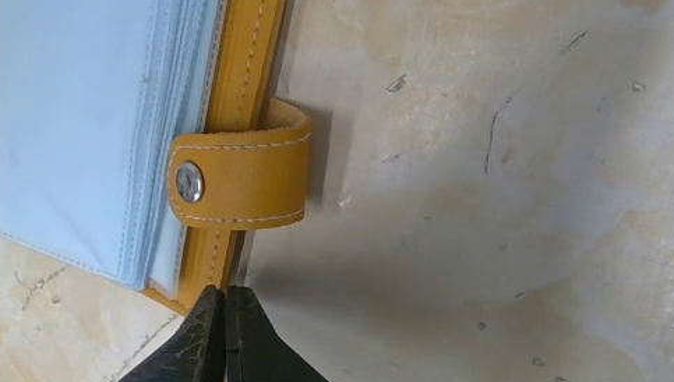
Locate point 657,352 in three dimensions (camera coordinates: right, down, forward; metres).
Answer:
(0.059, 0.030, 0.121)

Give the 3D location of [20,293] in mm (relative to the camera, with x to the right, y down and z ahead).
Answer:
(-106, 34, 187)

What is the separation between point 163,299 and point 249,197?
0.049 meters

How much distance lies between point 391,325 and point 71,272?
0.330 ft

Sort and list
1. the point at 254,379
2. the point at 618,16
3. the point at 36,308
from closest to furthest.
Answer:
the point at 254,379 → the point at 618,16 → the point at 36,308

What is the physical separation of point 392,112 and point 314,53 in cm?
2.1

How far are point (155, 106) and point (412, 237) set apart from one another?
6.6 centimetres

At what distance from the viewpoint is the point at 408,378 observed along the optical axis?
142mm

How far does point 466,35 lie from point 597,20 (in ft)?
0.072

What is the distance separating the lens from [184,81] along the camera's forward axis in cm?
13.3

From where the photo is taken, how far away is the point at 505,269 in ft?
0.421

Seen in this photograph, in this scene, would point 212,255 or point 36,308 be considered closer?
point 212,255

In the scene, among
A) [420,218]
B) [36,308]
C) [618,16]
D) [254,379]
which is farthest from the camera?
[36,308]

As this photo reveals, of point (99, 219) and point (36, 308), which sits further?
point (36, 308)

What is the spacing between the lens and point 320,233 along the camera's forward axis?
142 mm

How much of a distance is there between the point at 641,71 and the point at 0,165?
15.5 centimetres

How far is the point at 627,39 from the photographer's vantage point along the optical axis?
4.44 inches

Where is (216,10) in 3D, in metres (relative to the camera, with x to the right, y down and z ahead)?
(-0.026, -0.039, 0.128)

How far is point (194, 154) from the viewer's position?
132 millimetres

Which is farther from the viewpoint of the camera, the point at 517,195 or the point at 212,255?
the point at 212,255

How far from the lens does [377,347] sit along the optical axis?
0.468ft

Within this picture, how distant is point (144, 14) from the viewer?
13.5cm

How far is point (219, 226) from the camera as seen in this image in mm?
134
